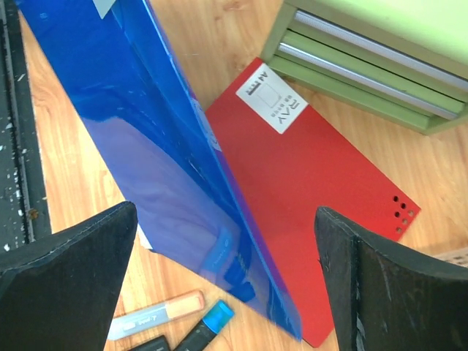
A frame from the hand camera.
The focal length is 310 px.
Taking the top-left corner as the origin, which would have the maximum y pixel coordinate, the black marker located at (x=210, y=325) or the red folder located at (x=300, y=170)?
the black marker
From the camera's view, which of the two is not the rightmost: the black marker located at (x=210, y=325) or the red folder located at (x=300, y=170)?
the black marker
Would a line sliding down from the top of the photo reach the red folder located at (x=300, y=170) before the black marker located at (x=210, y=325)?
yes
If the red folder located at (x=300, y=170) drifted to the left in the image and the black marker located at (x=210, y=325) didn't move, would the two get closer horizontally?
yes
